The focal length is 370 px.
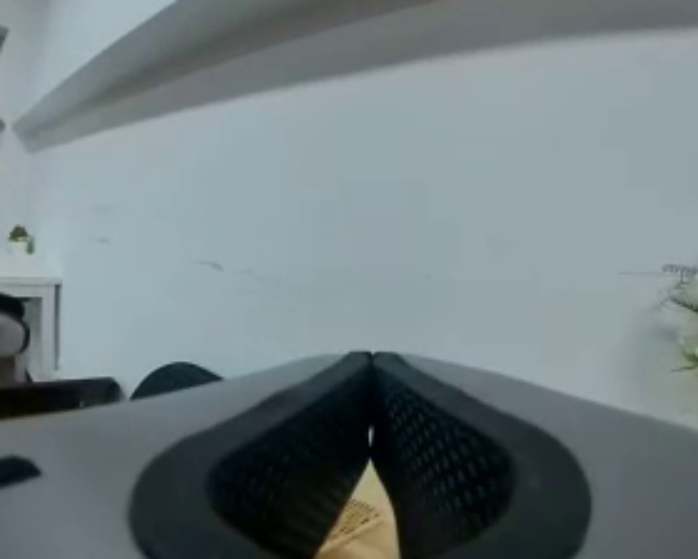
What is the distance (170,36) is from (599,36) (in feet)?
2.829

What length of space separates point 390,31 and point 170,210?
64.3cm

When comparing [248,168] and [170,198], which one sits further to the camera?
[170,198]

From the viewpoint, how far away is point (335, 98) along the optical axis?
1.804ft

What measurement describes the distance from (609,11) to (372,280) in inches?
18.51

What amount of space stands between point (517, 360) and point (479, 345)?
4.8cm

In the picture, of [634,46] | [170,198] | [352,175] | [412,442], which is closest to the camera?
[412,442]

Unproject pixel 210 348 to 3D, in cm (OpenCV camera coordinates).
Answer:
(-27.6, 14.4, 76.0)

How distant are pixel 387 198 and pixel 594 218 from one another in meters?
0.267

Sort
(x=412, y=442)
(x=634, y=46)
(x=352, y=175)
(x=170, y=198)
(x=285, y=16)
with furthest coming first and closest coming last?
(x=170, y=198)
(x=285, y=16)
(x=352, y=175)
(x=634, y=46)
(x=412, y=442)

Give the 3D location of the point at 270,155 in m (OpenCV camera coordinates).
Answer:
(-0.144, -0.215, 0.641)

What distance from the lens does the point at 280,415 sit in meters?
0.086

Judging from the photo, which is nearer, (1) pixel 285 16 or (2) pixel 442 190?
(2) pixel 442 190

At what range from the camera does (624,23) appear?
302 mm

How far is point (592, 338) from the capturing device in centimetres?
37.6

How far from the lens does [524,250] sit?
410 mm

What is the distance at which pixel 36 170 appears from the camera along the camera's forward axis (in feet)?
5.880

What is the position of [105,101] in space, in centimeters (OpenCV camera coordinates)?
(-90.9, -59.7, 114.8)

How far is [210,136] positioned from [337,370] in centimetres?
77.7

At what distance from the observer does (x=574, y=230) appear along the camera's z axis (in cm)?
37.5

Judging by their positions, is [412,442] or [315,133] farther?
[315,133]

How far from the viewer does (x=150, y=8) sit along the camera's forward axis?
62.0 cm

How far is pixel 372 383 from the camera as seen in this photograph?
112mm
